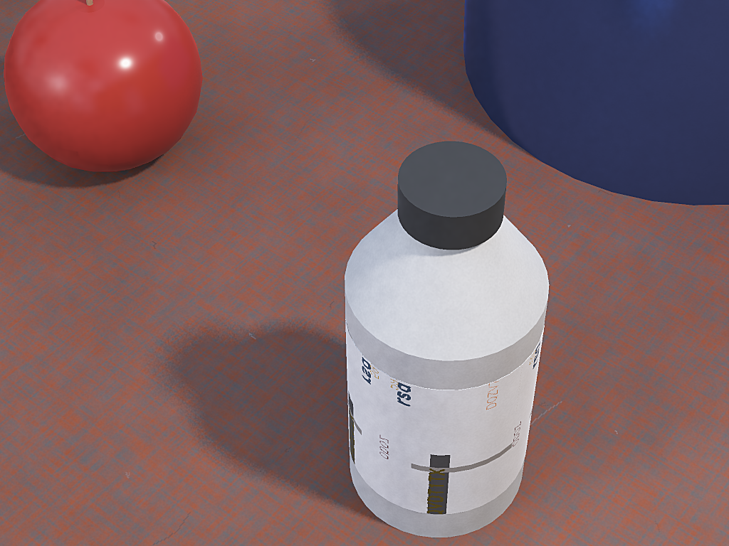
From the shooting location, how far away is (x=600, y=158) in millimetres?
551

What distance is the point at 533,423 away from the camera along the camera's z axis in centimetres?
48.2

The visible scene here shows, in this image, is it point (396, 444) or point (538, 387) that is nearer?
point (396, 444)

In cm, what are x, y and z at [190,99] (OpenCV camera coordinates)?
(-7.1, -7.1, 54.5)

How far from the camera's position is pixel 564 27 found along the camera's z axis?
0.52 m

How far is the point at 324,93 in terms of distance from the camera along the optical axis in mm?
604

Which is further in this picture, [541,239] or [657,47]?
[541,239]

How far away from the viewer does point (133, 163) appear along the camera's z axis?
1.798 feet

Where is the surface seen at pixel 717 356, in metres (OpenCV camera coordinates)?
(0.133, 0.031, 0.502)

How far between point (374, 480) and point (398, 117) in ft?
0.67

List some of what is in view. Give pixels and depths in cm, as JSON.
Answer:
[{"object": "bottle", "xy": [443, 347], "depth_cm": 37.8}]

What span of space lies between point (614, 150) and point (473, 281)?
0.629 ft

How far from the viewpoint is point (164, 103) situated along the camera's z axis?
1.744ft

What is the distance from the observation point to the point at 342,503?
18.13 inches

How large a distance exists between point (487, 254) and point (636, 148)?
187mm

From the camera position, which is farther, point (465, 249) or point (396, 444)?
point (396, 444)

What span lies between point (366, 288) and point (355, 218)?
166 mm

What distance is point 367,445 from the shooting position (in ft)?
1.41
